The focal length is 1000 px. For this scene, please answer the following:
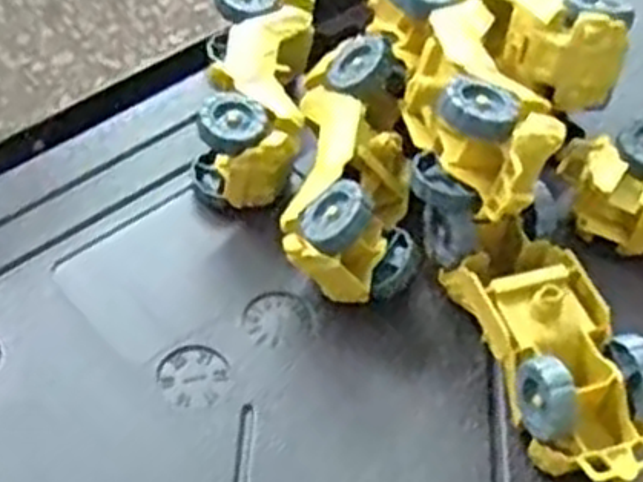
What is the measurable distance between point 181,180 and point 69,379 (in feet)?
0.496

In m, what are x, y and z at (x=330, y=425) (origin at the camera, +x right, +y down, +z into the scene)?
(0.005, 0.095, 0.511)

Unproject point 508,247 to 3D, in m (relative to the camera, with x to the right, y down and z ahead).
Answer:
(0.101, 0.004, 0.554)

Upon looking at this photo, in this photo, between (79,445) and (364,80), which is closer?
(79,445)

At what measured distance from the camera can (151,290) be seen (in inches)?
22.06

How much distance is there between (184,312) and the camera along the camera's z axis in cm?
55.0

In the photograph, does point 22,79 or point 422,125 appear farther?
point 22,79

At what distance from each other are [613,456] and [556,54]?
0.222 metres

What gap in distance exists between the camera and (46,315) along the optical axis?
21.53 inches

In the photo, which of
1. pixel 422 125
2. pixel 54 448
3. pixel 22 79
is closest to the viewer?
pixel 54 448

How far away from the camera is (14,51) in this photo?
2.924ft

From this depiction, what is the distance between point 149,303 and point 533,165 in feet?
0.713

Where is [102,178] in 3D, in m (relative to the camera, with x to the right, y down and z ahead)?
(-0.135, -0.038, 0.613)

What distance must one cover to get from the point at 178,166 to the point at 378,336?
16.9 centimetres

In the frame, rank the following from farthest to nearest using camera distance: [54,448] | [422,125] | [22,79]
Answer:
[22,79], [422,125], [54,448]

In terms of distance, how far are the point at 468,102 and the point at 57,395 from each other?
0.842 feet

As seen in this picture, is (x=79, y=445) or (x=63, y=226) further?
(x=63, y=226)

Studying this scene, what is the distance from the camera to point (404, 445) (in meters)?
0.504

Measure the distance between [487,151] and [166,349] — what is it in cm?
19.7

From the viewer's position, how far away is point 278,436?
50.6cm

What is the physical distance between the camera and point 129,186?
61.1 centimetres

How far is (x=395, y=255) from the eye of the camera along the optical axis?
54.7 cm

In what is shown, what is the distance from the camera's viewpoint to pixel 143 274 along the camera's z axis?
0.568 metres
